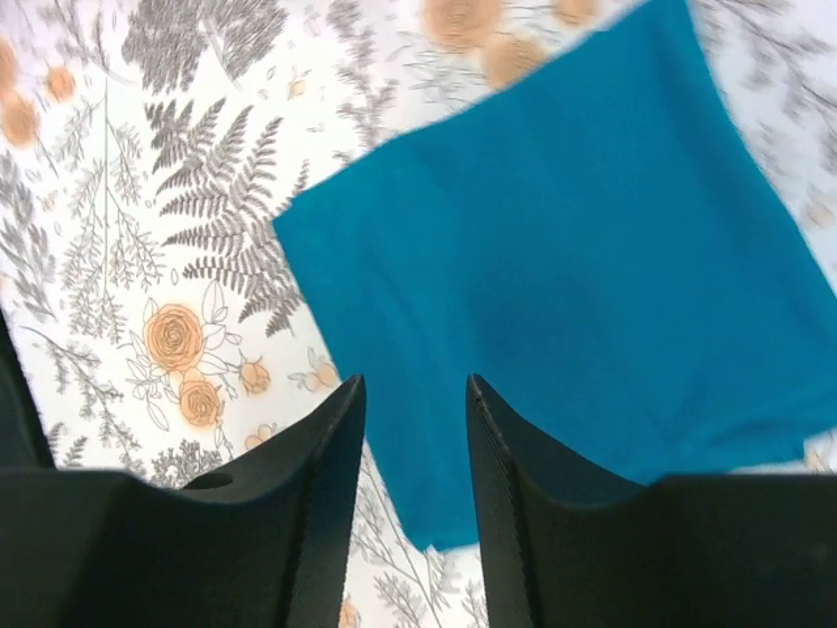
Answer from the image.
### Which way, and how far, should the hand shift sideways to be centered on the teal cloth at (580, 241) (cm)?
Just about 7.0 cm to the right.

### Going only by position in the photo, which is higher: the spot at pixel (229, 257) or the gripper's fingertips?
In the photo, the spot at pixel (229, 257) appears higher than the gripper's fingertips.

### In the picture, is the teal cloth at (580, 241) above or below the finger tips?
The teal cloth at (580, 241) appears above the finger tips in the picture.

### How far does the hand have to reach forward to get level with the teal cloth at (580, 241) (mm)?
Around 87 mm to go.

